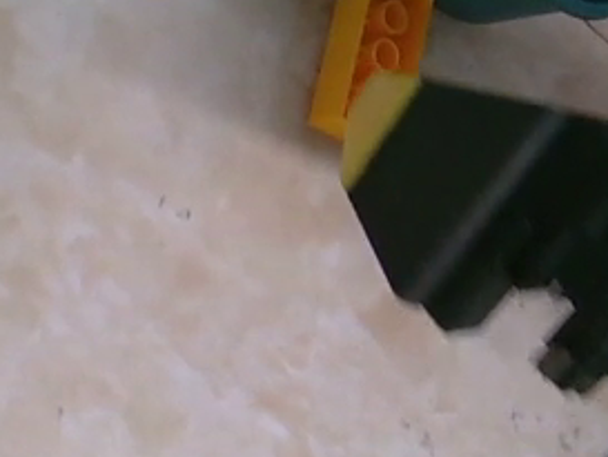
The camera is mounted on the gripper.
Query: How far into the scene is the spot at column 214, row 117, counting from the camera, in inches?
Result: It's roughly 12.6 inches from the lens.
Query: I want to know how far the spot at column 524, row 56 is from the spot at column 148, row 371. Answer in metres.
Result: Somewhere around 0.236 metres.
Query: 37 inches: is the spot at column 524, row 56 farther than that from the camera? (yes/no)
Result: no
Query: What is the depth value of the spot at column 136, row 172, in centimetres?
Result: Estimated at 29.9 centimetres.
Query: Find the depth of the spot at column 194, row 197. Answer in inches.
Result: 12.3 inches or so.
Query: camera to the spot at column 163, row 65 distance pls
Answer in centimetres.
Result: Approximately 30.6 centimetres.
